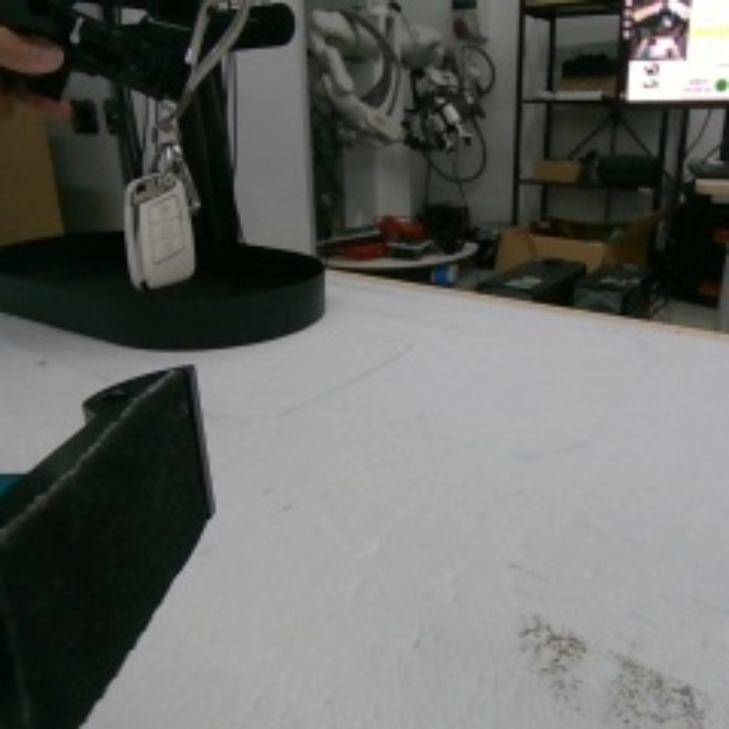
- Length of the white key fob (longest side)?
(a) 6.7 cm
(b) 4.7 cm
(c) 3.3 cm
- a
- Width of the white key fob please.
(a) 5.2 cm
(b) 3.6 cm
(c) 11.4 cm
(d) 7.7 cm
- b
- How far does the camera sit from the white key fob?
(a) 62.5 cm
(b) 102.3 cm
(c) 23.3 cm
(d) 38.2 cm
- d
